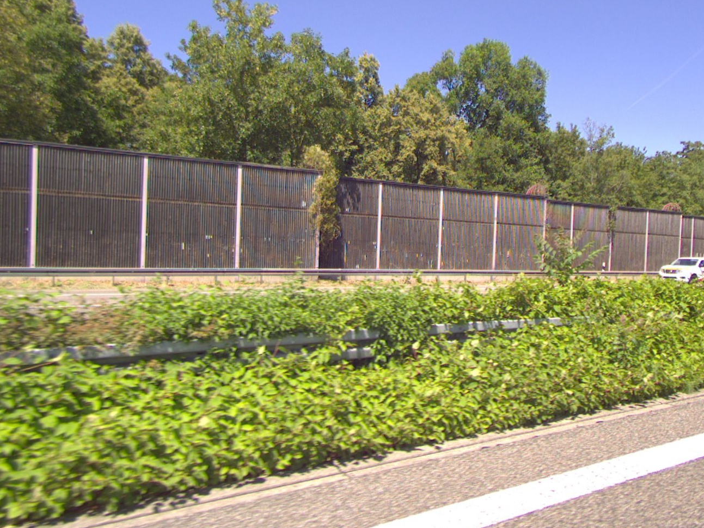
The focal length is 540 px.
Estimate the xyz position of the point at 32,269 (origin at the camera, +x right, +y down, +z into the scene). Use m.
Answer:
(-11.44, 0.18, 19.86)

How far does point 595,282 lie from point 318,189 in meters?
19.6

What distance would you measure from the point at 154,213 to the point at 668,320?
21142 mm

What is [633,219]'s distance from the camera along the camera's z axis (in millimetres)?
40389

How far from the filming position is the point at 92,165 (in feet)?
74.7

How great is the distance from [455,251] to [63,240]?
20423 millimetres

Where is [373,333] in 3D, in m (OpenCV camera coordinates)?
(0.23, 0.69, 5.57)

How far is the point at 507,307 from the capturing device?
6.59m

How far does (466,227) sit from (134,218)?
18530 mm

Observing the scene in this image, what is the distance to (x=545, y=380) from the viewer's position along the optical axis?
5.11 metres

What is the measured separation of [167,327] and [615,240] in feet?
136

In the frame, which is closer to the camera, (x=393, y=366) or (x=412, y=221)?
(x=393, y=366)

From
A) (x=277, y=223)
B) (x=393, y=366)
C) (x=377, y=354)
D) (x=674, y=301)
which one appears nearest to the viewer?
(x=393, y=366)

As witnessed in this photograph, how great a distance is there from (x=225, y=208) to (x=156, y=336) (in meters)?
21.0

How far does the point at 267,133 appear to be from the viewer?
1068 inches

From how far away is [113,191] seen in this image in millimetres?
23067

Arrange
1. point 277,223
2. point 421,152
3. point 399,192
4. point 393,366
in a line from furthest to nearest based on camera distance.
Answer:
point 421,152 > point 399,192 > point 277,223 > point 393,366

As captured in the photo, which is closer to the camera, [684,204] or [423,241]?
[423,241]

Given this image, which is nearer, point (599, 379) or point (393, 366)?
point (393, 366)

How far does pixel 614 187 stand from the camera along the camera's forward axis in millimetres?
45770

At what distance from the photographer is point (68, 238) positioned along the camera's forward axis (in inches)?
887

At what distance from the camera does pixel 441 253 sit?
3160cm

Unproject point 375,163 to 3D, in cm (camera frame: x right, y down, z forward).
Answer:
(208, -844, 4649)
